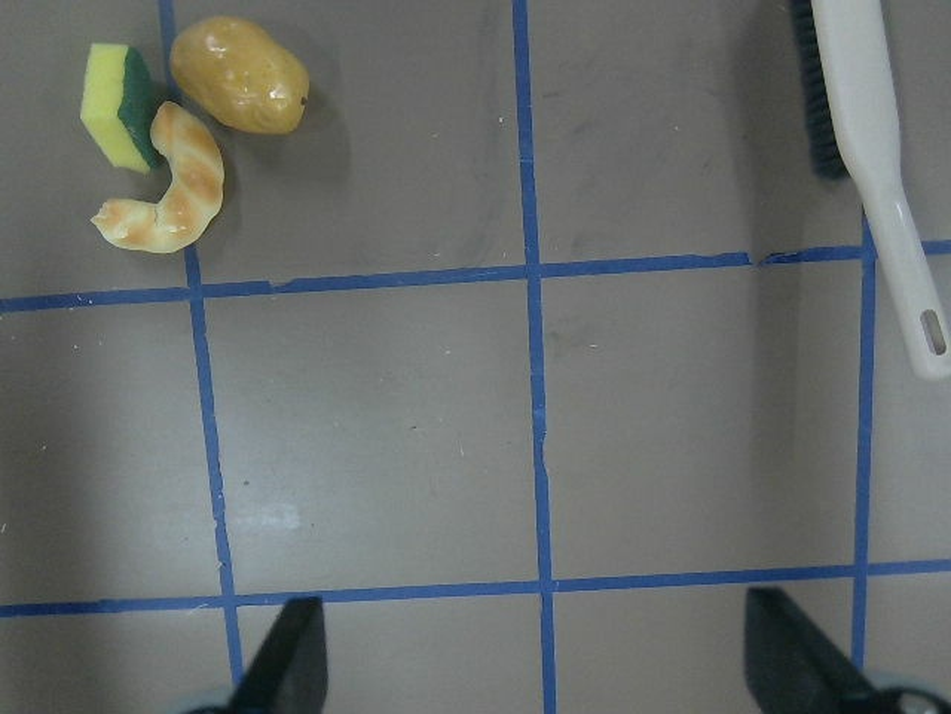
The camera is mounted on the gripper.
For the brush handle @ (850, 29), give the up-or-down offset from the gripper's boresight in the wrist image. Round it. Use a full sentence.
In the wrist view, the vertical jog that puts the tool tip in line with the brush handle @ (850, 29) is 23cm up.

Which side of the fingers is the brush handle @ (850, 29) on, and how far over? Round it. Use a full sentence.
To be in line with the brush handle @ (850, 29), the fingertips should slide 21cm to the right.

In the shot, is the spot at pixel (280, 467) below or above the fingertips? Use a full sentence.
In the shot, the spot at pixel (280, 467) is above the fingertips.

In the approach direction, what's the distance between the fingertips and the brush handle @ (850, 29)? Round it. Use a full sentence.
Counting only the direction the gripper points, the brush handle @ (850, 29) is ahead of the jaw tips by 28cm.

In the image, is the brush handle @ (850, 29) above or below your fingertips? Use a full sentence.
In the image, the brush handle @ (850, 29) is above the fingertips.

